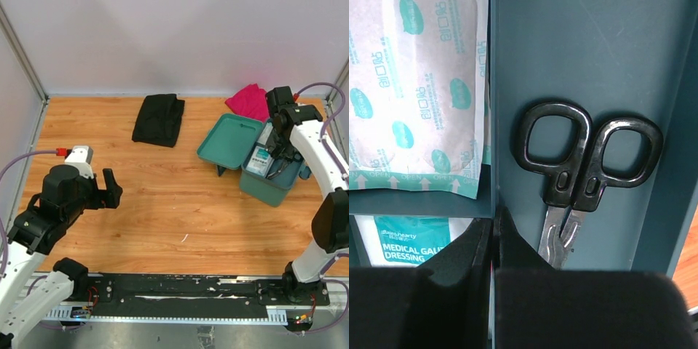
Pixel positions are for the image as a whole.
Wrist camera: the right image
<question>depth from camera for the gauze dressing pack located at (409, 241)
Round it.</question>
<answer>about 6 inches</answer>
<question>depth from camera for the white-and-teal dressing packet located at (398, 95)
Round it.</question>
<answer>about 4 inches</answer>
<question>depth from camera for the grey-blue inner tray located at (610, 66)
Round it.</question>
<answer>about 5 inches</answer>
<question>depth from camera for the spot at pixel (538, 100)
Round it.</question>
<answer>about 5 inches</answer>
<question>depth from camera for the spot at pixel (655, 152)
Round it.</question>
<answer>about 5 inches</answer>
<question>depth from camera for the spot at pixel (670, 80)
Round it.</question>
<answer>about 5 inches</answer>
